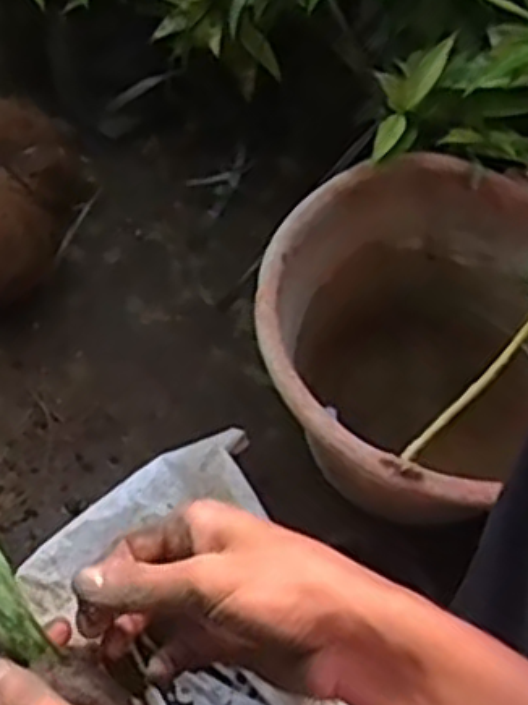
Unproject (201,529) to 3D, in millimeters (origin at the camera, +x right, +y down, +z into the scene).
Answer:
(-28, 78, 428)

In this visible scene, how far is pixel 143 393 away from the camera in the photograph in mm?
827

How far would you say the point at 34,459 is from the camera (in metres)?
0.80

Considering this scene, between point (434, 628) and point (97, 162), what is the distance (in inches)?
26.52

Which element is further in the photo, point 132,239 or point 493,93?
point 132,239

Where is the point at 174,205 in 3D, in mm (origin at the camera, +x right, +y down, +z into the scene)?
(-91, -150, 941)

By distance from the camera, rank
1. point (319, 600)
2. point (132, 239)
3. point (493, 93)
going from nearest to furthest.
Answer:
point (319, 600) → point (493, 93) → point (132, 239)

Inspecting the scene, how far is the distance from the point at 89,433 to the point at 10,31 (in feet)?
1.39

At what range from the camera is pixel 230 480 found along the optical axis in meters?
0.69

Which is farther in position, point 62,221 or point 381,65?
point 62,221

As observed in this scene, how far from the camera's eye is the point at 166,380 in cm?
83.3

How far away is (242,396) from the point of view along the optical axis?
32.44 inches

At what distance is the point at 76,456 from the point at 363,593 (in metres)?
0.45

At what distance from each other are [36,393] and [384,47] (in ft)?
1.36

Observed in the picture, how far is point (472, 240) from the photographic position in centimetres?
78.6

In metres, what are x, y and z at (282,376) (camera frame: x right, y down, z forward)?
(0.012, 0.016, 0.631)

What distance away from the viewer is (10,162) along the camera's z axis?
859 millimetres

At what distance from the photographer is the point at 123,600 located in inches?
16.15

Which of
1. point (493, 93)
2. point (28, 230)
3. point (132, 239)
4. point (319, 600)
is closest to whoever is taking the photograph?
point (319, 600)

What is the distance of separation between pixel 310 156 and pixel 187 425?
0.952 feet

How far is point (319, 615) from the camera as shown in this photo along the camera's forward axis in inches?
15.43

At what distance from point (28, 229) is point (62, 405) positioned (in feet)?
0.52

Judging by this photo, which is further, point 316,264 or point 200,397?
point 200,397
